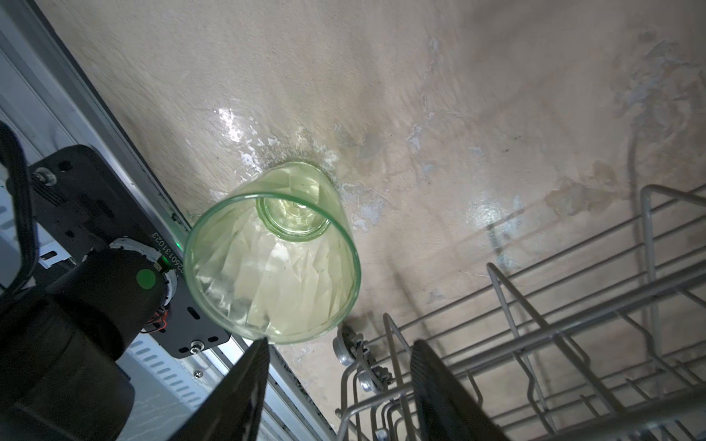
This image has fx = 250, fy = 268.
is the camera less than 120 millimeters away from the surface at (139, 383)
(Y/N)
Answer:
N.
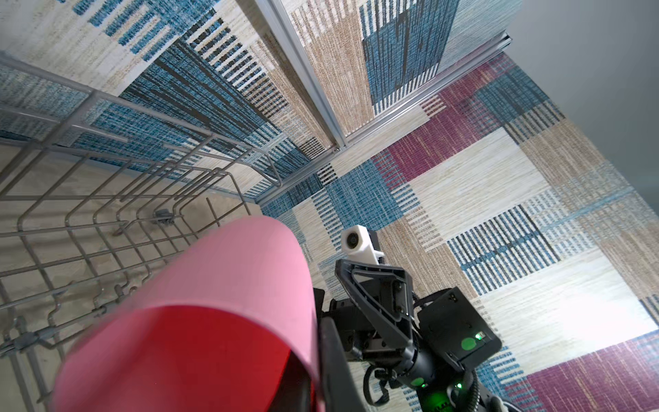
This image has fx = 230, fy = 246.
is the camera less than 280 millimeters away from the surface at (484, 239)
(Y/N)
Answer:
N.
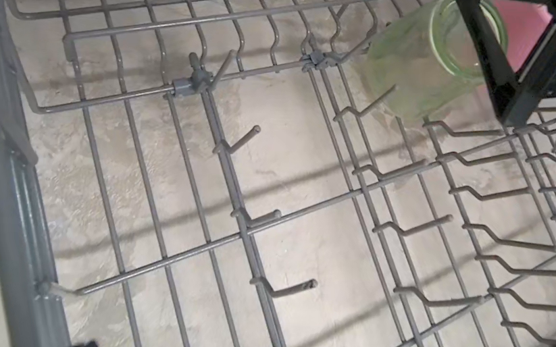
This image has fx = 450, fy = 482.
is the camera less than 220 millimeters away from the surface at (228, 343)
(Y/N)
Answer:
N.
